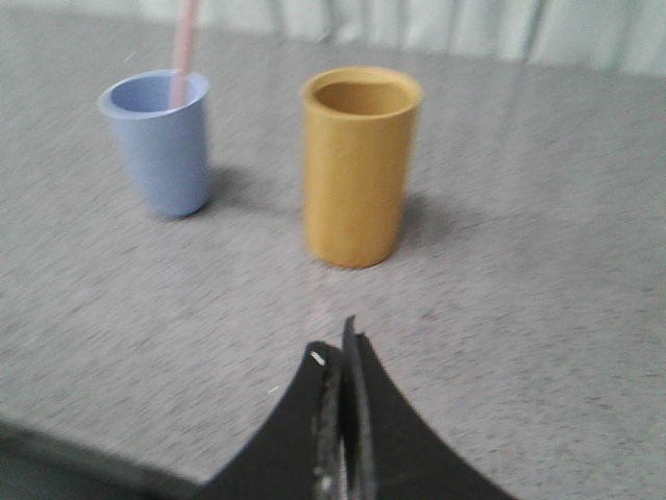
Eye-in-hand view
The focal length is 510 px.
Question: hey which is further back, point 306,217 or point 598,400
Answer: Point 306,217 sits farther back.

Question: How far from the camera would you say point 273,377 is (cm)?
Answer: 33.2 cm from the camera.

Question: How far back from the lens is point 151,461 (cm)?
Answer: Somewhere near 29.1 cm.

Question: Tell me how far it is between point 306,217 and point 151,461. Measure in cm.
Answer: Roughly 20.1 cm.

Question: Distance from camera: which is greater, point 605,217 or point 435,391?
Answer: That would be point 605,217.

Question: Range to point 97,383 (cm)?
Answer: I'd estimate 33.0 cm.

